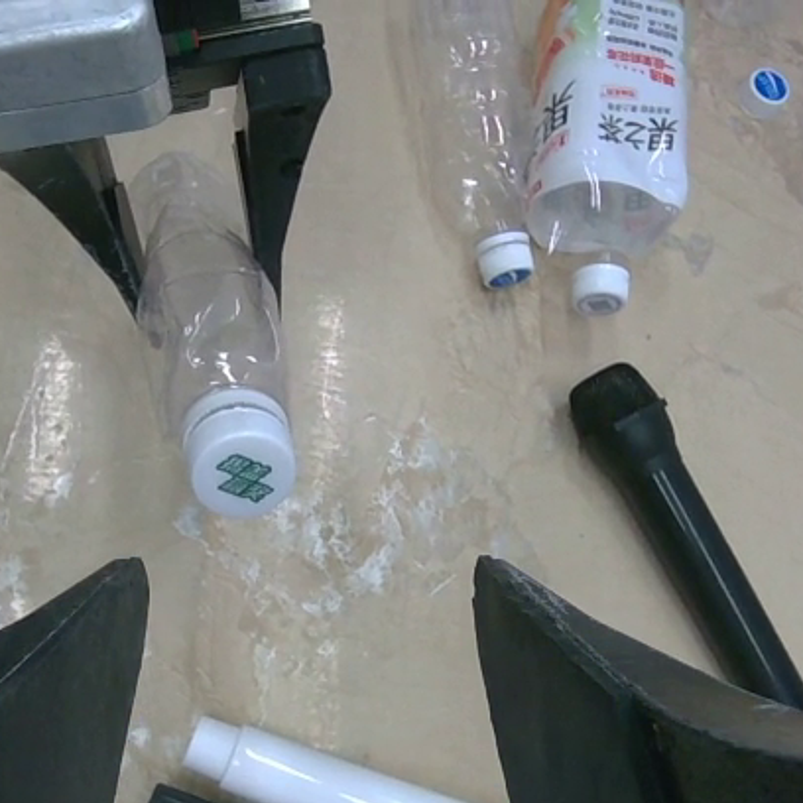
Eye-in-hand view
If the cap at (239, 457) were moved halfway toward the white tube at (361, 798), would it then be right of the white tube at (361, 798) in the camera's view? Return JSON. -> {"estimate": "no"}
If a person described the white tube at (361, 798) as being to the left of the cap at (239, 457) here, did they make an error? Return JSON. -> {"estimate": "yes"}
